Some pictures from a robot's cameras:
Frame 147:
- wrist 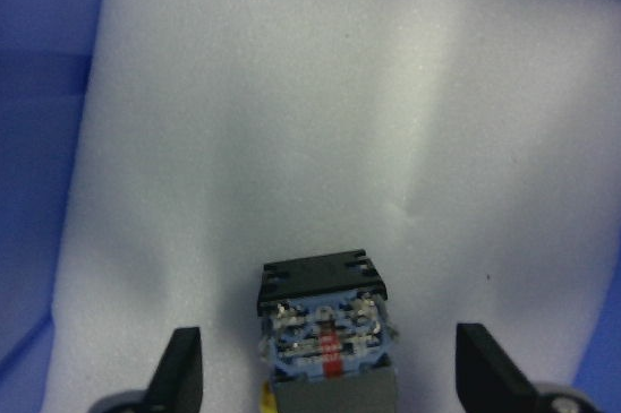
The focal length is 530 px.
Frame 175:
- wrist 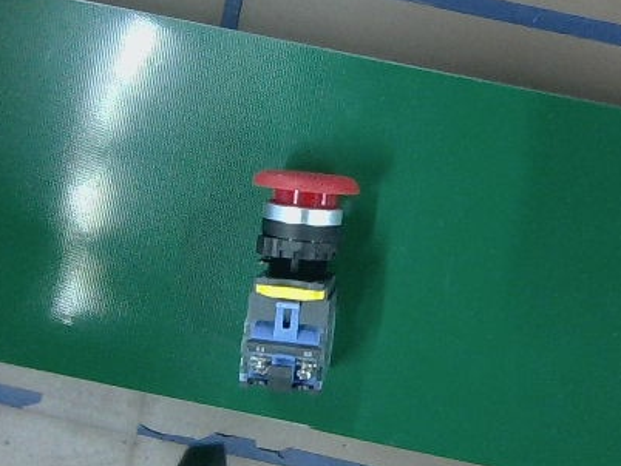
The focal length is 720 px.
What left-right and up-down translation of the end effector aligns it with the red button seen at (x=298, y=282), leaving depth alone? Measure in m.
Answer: left 0.046 m and up 0.015 m
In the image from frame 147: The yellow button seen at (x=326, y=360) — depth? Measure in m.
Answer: roughly 0.138 m
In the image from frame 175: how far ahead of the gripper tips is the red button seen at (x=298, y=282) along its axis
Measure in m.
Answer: roughly 0.110 m
